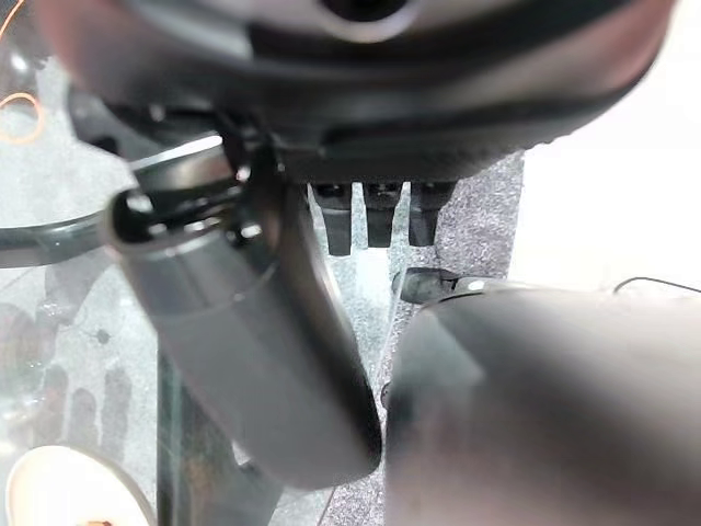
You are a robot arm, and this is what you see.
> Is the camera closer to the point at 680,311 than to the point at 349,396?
No.
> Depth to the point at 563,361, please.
81 mm.
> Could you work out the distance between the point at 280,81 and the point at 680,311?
134 mm.
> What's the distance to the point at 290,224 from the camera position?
61 mm.
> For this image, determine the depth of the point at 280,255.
60 mm.
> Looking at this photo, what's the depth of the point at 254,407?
67 mm.
